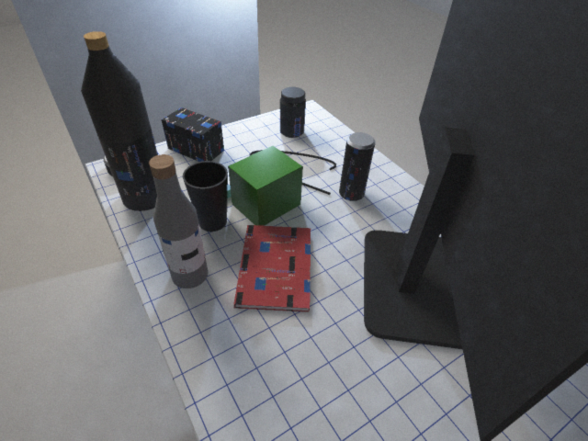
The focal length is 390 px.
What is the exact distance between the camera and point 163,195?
0.512 meters

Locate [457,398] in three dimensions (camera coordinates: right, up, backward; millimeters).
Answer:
(220, -238, -524)

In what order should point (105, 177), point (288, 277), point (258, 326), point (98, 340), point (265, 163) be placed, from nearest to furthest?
point (258, 326)
point (288, 277)
point (265, 163)
point (105, 177)
point (98, 340)

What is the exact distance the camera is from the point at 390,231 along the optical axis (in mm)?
741

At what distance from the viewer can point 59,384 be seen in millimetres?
1190

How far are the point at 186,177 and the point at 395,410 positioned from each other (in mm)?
479

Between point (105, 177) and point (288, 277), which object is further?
point (105, 177)

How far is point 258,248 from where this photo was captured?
685 mm

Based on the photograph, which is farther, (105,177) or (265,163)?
(105,177)

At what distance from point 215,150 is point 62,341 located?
908 mm

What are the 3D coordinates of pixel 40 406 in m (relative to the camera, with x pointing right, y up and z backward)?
(-0.740, -0.544, -1.144)

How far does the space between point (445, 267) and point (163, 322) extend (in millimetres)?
467

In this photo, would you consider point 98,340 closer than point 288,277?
No

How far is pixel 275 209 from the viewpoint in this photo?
0.733 metres

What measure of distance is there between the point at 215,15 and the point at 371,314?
0.986 meters

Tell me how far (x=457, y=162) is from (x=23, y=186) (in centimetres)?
200.3

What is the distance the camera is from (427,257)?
0.566 metres

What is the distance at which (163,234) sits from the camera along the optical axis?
54.8cm

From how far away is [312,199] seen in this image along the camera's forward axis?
797mm

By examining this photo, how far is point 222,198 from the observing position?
0.678 metres

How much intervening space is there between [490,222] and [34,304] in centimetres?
152.3

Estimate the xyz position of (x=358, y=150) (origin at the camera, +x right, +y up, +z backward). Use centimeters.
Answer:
(11.7, 12.7, -70.6)

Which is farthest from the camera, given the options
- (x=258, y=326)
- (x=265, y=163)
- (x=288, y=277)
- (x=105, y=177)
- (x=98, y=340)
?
(x=98, y=340)
